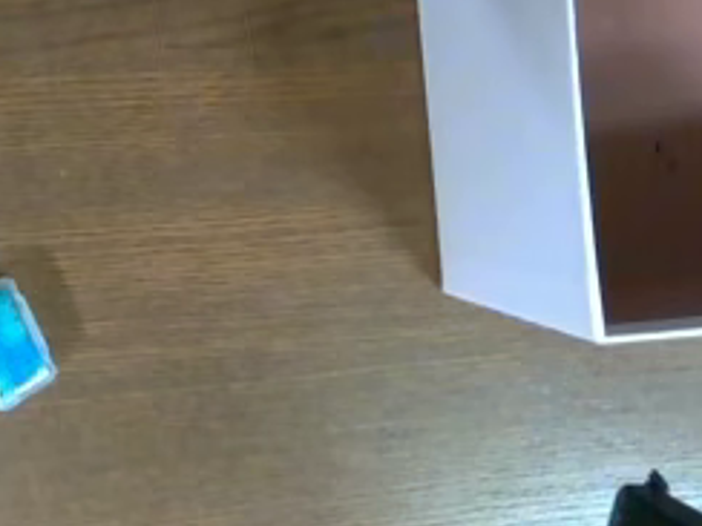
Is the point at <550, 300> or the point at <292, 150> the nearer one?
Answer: the point at <550, 300>
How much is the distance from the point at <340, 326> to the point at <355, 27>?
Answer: approx. 3.9 inches
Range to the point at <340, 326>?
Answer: approx. 12.4 inches
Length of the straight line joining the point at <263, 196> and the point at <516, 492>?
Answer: approx. 5.3 inches
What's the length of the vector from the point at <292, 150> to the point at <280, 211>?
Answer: approx. 0.8 inches
